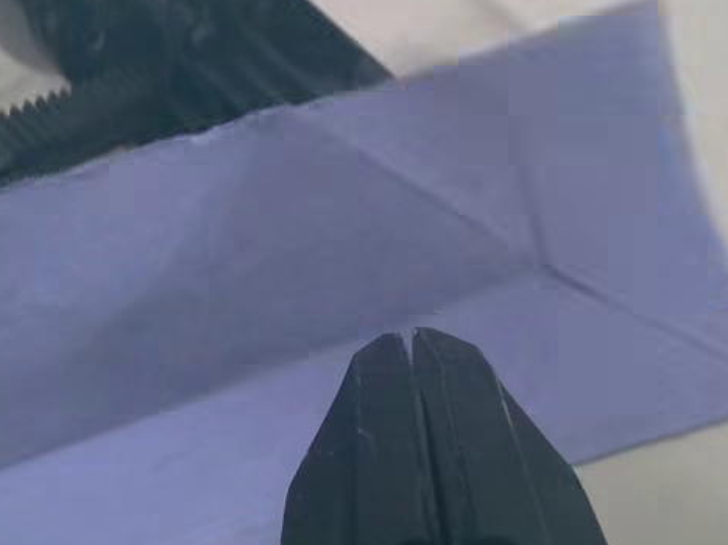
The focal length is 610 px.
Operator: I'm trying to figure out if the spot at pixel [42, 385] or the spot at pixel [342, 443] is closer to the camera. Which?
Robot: the spot at pixel [342, 443]
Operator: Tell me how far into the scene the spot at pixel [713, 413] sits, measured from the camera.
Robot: 4.0 inches
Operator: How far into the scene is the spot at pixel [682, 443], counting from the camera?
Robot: 3.9 inches
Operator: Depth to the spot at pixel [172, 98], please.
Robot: 4.5 inches
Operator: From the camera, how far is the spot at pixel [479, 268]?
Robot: 4.5 inches
